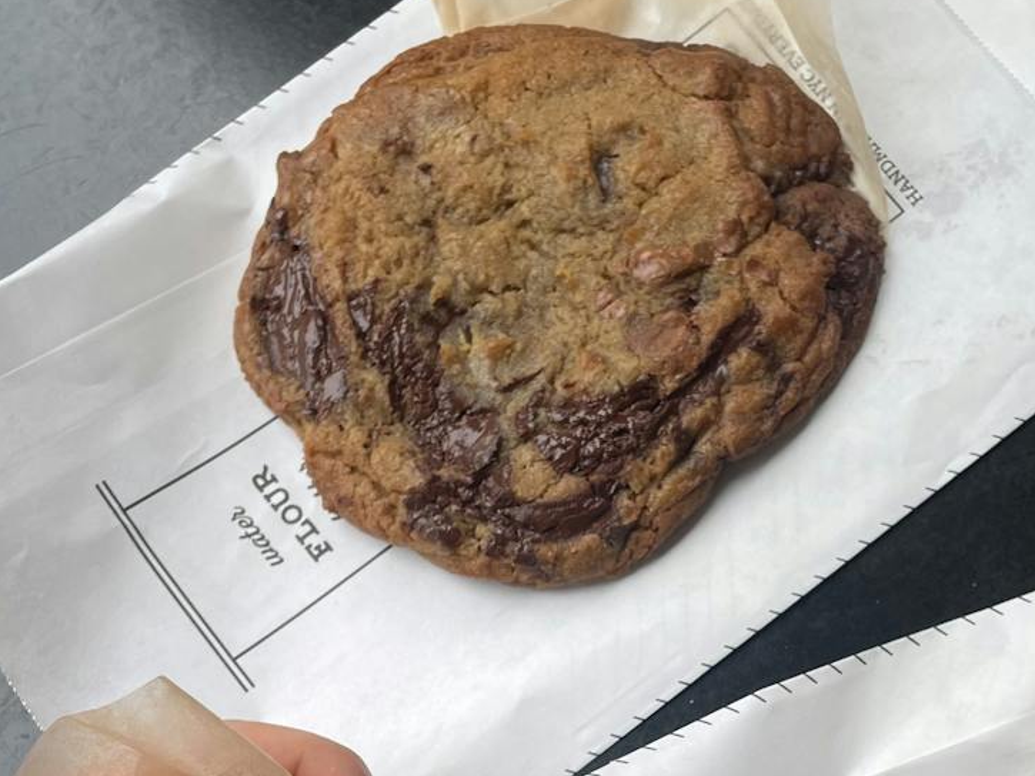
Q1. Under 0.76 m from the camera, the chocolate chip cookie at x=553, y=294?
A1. yes

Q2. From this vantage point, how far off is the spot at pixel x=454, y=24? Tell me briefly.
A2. Roughly 0.440 m from the viewpoint.

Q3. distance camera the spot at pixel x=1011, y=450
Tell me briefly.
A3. 0.428 m from the camera.

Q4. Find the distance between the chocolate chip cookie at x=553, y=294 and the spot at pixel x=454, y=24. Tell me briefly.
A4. My estimate is 0.061 m.

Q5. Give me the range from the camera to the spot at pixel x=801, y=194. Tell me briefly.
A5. Roughly 0.424 m.

